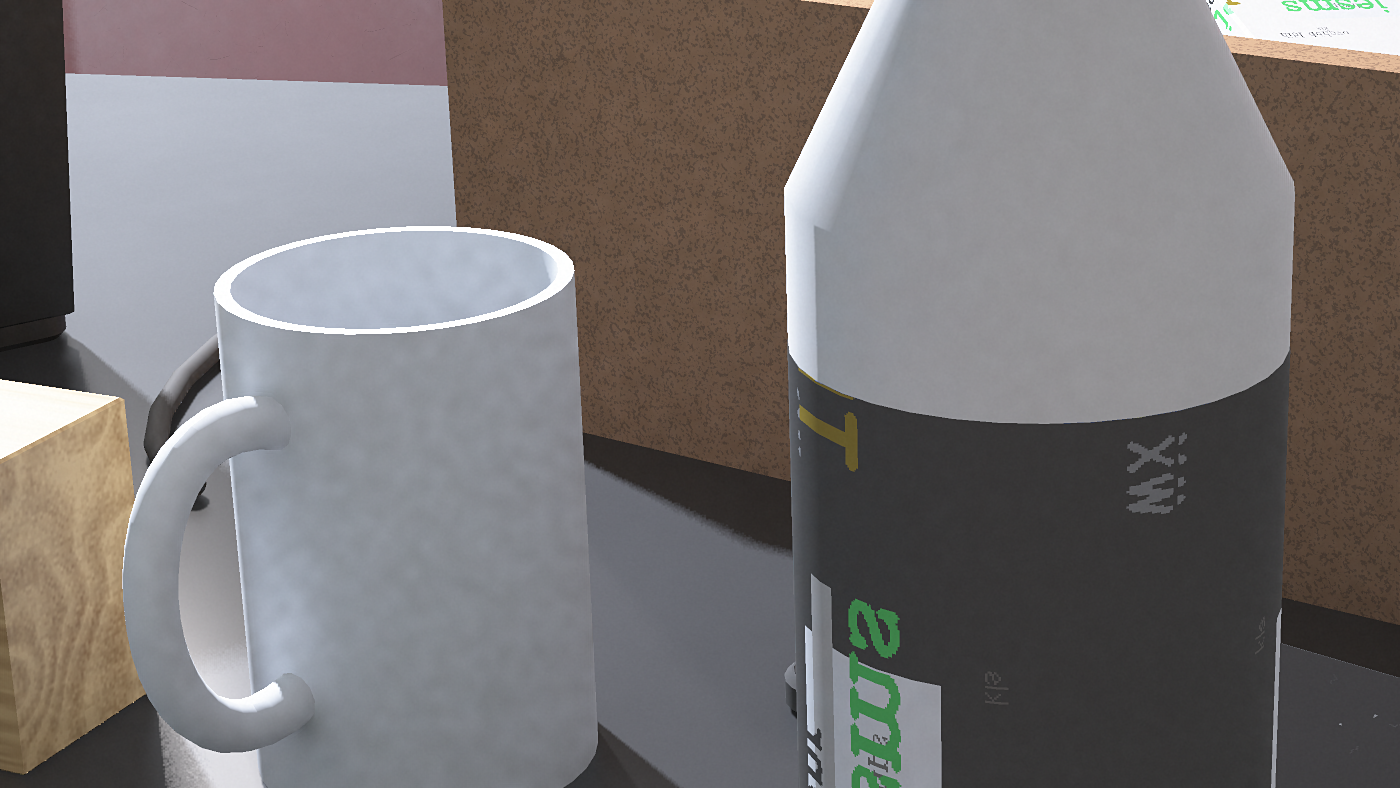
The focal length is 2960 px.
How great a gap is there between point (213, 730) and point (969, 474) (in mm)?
205

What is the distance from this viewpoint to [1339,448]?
62.9cm

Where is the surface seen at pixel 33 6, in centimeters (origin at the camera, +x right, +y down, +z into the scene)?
(-18.0, -10.4, 79.8)

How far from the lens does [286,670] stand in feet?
1.836

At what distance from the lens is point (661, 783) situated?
0.575 metres

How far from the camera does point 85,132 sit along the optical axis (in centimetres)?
107.6

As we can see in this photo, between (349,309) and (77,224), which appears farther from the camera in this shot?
(77,224)

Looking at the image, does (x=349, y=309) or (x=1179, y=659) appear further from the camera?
(x=349, y=309)

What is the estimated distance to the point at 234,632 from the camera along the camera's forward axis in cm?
65.0

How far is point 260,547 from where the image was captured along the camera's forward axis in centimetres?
55.5

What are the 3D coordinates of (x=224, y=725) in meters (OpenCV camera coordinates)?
(-0.087, 0.060, 0.540)

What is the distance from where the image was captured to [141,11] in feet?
12.907

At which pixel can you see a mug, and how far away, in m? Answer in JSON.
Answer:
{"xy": [387, 517], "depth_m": 0.540}

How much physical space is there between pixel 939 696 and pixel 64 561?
0.251 m

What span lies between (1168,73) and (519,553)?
0.686 ft

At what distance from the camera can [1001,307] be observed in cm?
37.4

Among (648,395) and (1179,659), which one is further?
(648,395)

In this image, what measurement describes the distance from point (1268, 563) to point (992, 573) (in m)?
0.043
